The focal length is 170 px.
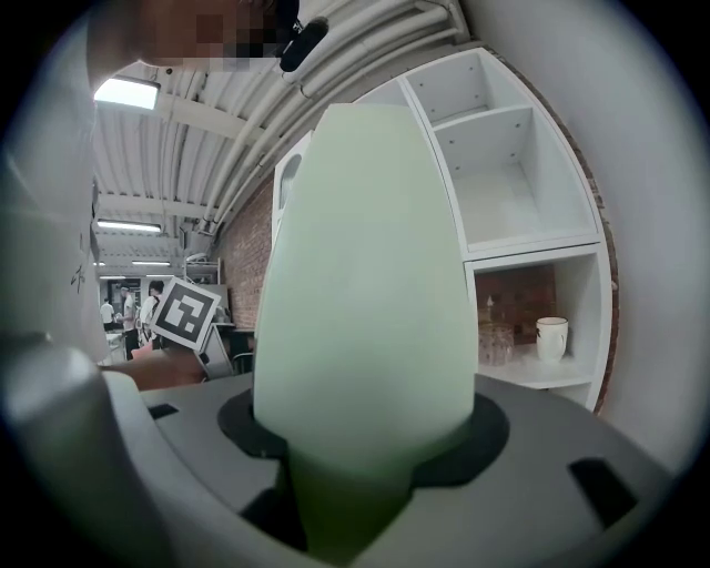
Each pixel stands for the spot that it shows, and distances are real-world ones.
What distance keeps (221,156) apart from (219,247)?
2.057 metres

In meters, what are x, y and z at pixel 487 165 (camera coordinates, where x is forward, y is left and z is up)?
(0.395, -0.413, 0.377)

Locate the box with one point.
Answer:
[366,288]

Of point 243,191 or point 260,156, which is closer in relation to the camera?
point 260,156

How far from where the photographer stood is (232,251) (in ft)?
7.142

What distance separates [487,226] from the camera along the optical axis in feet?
1.456

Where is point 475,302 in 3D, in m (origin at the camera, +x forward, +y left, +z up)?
(0.279, -0.219, -0.036)

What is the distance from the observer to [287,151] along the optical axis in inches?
52.85

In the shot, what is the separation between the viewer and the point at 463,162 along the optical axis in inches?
15.72

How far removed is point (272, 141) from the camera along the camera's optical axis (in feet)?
4.049

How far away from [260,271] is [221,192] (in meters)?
1.466

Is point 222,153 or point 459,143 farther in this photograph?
point 222,153

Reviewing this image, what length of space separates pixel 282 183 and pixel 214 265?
284.5 centimetres

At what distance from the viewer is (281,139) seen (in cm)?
108.4

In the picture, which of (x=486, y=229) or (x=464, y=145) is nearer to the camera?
(x=464, y=145)

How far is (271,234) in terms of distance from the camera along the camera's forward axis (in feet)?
4.556

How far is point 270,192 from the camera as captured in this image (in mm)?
1462

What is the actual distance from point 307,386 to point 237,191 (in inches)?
99.27
